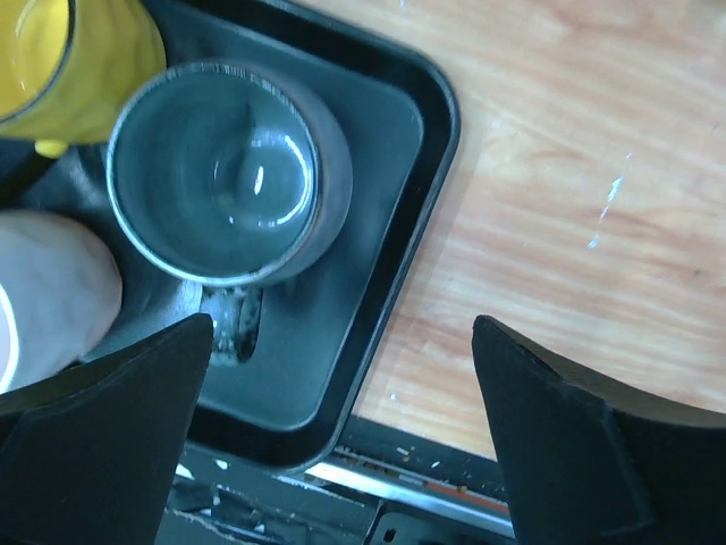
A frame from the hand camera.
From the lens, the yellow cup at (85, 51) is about 16.0 centimeters away.
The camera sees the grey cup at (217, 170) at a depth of 24.1 centimeters.
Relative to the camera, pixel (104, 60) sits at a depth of 17.2 centimeters.
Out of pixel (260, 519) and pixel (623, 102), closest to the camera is pixel (623, 102).
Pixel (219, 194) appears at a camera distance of 24.4 centimeters.
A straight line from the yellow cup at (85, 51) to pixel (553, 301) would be 25.4 centimeters long.
